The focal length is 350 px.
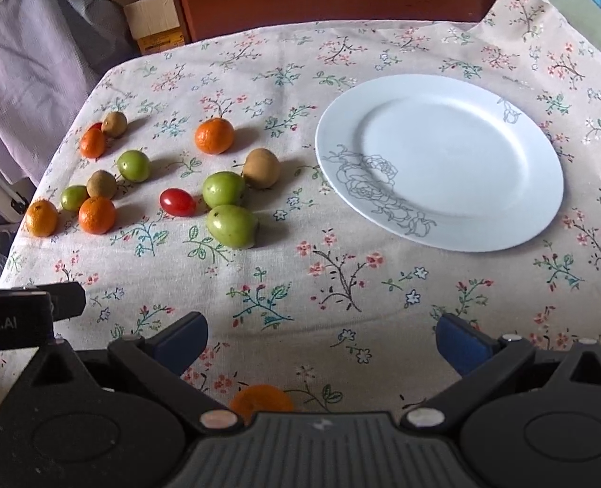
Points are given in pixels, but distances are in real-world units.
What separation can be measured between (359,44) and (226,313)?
32.5cm

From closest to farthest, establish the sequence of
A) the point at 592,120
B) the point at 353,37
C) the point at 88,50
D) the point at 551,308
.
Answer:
1. the point at 551,308
2. the point at 592,120
3. the point at 353,37
4. the point at 88,50

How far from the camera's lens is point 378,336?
190 mm

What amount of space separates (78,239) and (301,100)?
238 millimetres

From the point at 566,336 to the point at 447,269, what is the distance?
9.4 cm

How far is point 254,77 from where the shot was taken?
344 millimetres

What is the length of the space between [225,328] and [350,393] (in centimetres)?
8.1

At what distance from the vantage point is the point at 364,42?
1.163 ft

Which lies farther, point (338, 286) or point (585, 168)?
point (585, 168)

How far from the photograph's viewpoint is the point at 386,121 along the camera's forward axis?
283 mm

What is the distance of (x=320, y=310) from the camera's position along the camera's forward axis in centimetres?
20.4

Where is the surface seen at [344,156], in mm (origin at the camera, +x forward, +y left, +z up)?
(255, -33, 65)

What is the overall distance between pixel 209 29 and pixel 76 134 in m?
0.217

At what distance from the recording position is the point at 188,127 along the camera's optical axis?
12.42 inches

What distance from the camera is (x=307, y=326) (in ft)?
0.651

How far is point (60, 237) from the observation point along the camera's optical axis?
25.7 centimetres

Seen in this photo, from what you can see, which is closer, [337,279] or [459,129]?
[337,279]

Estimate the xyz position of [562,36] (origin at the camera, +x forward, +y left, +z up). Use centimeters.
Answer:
(24.5, -27.5, 21.9)

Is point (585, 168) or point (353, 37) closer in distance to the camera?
point (585, 168)

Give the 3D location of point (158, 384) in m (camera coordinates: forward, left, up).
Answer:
(0.069, 0.032, -0.031)

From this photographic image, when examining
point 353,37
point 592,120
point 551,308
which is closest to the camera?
point 551,308

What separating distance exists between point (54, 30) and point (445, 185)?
0.609 metres

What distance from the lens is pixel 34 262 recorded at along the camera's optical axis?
0.243 meters
